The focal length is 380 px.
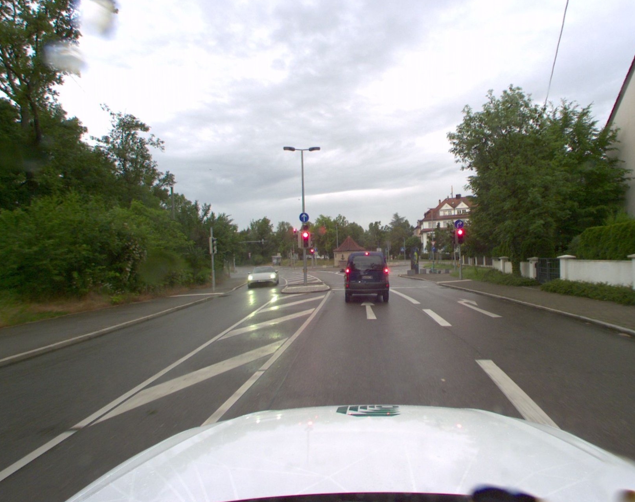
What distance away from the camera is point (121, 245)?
18.0 metres

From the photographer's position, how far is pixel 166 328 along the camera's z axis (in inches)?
416

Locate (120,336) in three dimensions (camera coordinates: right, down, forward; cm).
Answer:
(-466, 205, 983)

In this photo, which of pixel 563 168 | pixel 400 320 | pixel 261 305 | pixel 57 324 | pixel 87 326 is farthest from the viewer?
pixel 563 168

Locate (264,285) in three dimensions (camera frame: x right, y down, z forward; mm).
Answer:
(-3378, 2323, 26123)

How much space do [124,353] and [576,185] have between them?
21.9 meters

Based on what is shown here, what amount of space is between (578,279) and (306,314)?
9970 mm

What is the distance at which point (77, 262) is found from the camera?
17157 mm

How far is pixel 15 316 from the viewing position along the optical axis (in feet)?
43.3

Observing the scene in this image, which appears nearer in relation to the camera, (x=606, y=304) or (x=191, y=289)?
(x=606, y=304)

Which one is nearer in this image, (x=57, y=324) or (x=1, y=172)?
(x=57, y=324)

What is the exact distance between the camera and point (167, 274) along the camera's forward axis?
2288cm

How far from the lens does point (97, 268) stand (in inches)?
707

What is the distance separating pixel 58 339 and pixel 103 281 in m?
9.76

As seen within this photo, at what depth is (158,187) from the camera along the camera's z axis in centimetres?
7410

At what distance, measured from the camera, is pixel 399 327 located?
8.39 m

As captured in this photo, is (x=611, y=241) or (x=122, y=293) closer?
(x=611, y=241)

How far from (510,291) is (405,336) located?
9623 millimetres

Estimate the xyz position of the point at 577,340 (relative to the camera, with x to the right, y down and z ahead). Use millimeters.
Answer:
(4714, 1599, 6343)

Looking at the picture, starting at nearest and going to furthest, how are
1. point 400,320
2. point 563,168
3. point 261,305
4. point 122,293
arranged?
point 400,320 → point 261,305 → point 563,168 → point 122,293

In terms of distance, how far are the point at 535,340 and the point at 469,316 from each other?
3.15m

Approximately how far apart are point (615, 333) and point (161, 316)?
12923 millimetres

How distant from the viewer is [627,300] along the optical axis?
957 cm
